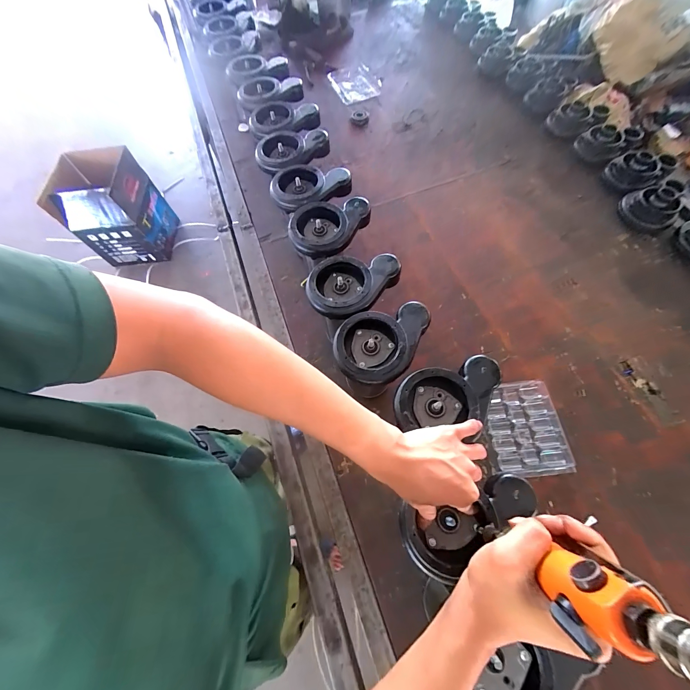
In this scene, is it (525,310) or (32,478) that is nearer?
(32,478)

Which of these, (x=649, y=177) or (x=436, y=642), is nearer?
(x=436, y=642)

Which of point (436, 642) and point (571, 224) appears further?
point (571, 224)

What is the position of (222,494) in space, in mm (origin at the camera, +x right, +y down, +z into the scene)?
(-138, 169, 338)

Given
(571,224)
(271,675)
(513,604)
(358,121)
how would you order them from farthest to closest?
(358,121)
(571,224)
(271,675)
(513,604)

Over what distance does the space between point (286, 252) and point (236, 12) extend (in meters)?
0.767

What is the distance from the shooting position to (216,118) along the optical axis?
0.980 metres

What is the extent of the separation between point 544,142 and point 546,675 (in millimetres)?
1203

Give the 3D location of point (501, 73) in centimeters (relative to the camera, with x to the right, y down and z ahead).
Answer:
(55.5, -96.6, 106.1)

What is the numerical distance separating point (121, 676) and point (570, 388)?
74.0 centimetres

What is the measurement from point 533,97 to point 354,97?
0.609 metres

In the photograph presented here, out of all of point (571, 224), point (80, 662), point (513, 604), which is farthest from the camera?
point (571, 224)

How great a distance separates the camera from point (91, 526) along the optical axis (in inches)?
7.64

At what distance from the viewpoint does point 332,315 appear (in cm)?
50.9

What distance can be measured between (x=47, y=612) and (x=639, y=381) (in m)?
0.885

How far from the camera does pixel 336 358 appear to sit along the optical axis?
0.466 meters

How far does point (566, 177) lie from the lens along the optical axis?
926mm

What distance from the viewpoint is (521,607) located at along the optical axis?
21.9 cm

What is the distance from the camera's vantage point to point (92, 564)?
0.187m

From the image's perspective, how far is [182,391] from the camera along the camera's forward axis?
67.1 cm

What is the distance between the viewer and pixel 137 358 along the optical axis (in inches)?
8.73

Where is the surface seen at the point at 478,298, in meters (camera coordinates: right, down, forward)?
(0.314, -0.108, 0.703)

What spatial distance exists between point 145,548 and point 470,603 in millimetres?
261
